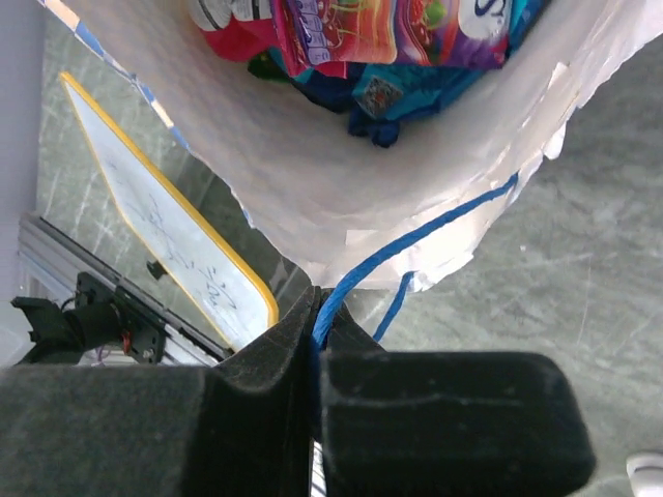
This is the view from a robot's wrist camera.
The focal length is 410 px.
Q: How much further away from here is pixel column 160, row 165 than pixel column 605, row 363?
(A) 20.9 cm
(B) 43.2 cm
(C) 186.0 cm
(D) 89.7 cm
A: A
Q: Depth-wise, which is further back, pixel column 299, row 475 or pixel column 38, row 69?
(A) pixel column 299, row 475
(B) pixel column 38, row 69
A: B
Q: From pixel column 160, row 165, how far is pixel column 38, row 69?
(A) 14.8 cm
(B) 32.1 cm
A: B
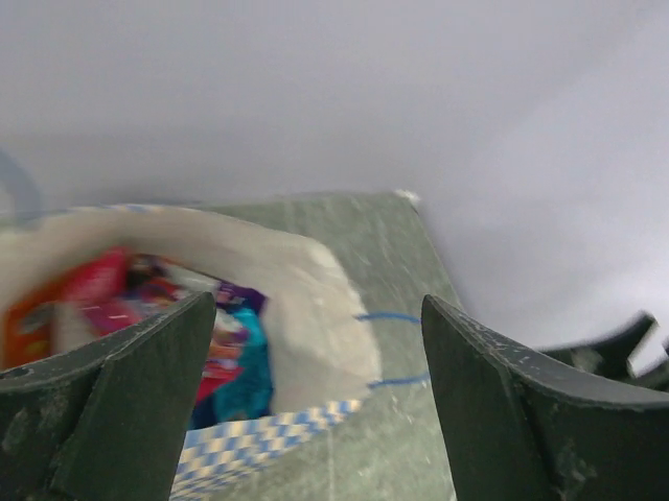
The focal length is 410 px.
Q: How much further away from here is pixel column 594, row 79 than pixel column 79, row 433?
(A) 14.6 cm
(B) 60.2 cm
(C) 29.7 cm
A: B
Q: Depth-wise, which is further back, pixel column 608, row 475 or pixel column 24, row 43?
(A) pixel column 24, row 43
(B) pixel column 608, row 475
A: A
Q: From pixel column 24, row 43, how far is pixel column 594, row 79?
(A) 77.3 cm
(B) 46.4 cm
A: A
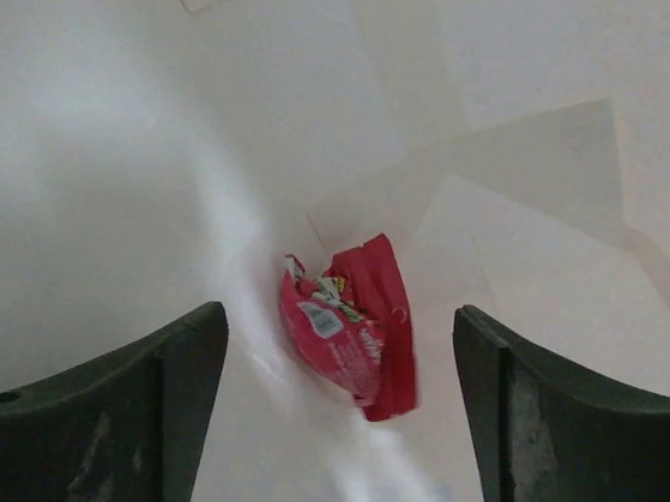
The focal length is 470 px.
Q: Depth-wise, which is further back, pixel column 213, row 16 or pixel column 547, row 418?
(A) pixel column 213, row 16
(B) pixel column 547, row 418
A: A
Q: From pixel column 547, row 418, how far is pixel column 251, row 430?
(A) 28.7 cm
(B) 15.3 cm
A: B
